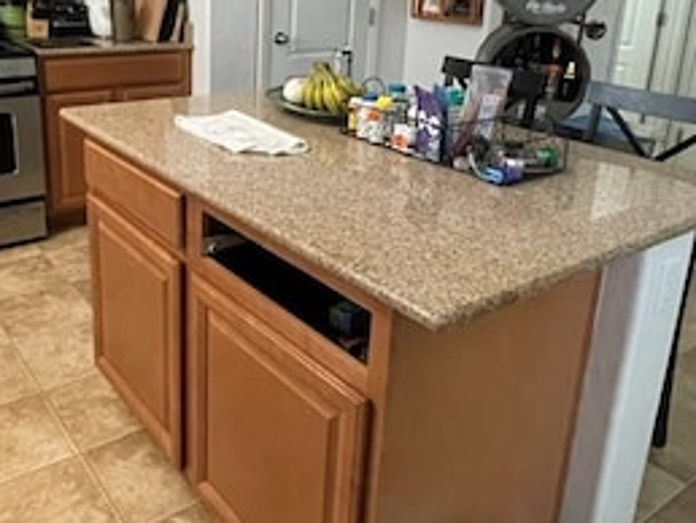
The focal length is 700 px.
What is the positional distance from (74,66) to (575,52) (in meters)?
2.33

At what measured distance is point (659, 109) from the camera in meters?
2.16

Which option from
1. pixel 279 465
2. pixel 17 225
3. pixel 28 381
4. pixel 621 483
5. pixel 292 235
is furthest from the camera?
pixel 17 225

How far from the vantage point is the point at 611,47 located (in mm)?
3716

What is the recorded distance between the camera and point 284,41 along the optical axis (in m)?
3.46

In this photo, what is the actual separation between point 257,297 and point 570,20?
2561mm

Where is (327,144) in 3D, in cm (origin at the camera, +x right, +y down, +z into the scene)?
(-6, -31, 176)

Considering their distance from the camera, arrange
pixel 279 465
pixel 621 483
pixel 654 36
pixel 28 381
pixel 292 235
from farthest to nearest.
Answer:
pixel 654 36 → pixel 28 381 → pixel 621 483 → pixel 279 465 → pixel 292 235

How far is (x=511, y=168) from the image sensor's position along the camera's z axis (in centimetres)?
153

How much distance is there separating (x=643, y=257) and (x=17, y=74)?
2.53 m

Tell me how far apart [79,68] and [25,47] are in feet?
0.81

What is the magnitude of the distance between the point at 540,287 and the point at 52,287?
7.44 feet

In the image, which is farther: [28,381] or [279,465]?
[28,381]

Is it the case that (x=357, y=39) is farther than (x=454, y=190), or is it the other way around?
(x=357, y=39)

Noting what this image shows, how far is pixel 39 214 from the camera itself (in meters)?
3.09

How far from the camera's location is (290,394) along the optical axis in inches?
53.1

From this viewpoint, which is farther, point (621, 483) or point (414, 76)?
point (414, 76)

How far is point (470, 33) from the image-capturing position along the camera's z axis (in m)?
3.67

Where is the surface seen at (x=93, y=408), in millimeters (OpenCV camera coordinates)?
(-793, 433, 2166)

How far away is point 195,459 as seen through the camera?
5.74ft

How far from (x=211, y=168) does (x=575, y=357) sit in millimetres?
851

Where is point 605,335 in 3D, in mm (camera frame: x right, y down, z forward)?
(508, 132, 1515)

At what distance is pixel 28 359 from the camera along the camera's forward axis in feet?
7.71
